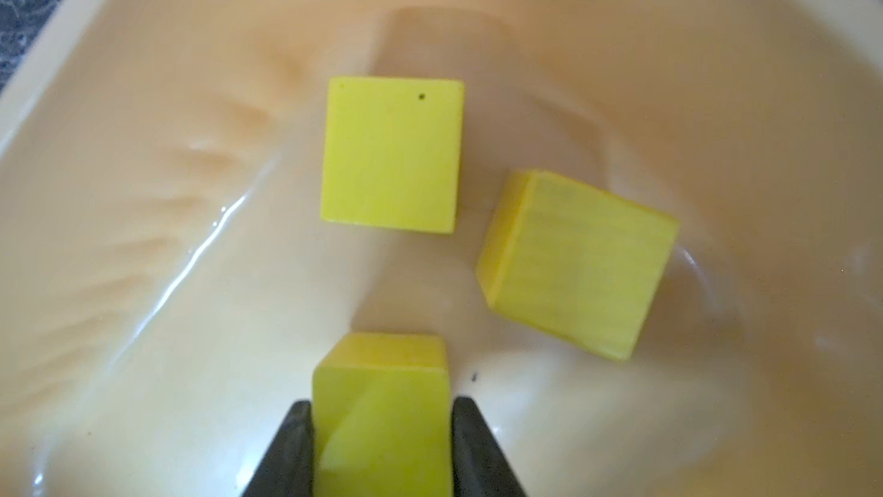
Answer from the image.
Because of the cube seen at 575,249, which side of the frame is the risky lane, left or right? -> Right
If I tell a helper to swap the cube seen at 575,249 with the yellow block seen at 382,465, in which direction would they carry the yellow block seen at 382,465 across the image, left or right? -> Right
